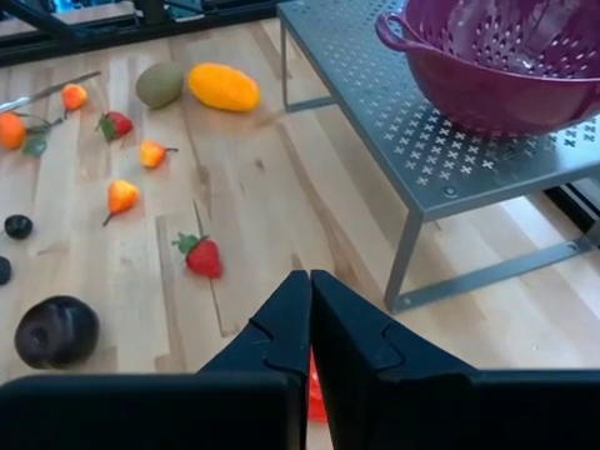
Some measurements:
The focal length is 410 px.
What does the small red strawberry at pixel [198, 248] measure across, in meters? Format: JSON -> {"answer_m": 0.031}
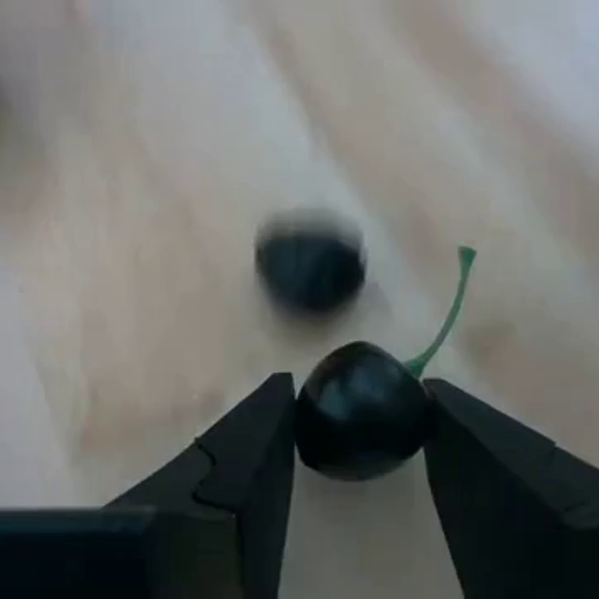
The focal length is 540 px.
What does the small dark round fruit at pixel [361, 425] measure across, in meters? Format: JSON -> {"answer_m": 0.024}
